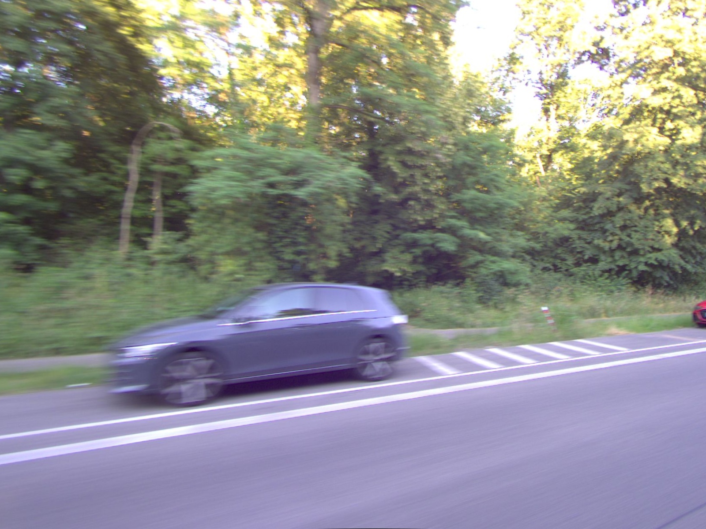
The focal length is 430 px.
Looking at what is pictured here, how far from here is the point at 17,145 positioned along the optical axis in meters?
12.9

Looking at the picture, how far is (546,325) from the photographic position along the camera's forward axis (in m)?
11.6

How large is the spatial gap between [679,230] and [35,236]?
2803 centimetres

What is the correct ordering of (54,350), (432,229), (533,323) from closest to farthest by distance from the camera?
(54,350) < (533,323) < (432,229)

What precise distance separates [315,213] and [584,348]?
9.30 metres

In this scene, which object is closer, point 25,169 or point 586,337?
point 586,337

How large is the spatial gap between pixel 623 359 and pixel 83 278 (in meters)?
12.0

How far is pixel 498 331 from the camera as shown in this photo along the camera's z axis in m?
11.4

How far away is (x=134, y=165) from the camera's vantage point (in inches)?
620

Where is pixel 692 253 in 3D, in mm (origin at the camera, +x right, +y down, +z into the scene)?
(18726, -595, 23035)

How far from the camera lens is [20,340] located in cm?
921

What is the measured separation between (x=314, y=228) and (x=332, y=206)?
989 mm

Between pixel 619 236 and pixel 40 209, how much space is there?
2638 centimetres

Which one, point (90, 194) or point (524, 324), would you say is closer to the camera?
point (524, 324)

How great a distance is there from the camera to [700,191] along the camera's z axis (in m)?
22.6

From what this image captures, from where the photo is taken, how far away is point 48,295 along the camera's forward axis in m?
10.5

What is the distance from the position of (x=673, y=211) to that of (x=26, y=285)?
26.1m

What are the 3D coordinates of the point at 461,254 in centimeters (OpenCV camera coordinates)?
(472, -41, 1867)

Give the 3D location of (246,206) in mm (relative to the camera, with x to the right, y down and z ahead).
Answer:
(-3396, -1775, 14171)

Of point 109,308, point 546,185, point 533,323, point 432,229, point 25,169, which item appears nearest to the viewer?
point 109,308

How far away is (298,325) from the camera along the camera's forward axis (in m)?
5.90

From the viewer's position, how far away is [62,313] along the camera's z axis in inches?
404

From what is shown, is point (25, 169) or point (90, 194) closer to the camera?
point (25, 169)
